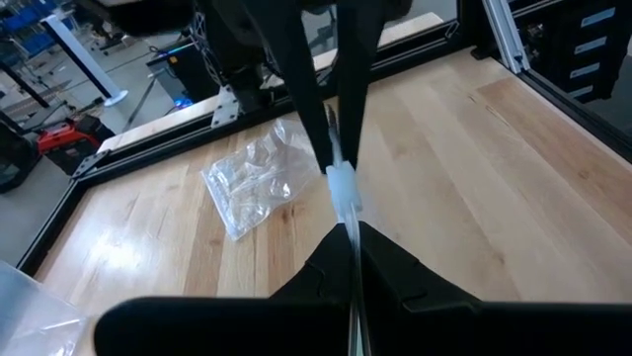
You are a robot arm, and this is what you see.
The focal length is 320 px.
What's the forward offset of the plastic bag located at (255, 179) from the fingertips along the tool axis? Answer: 32 cm.
which way to nudge the arm for the plastic bag located at (255, 179), left or right Answer: Left.
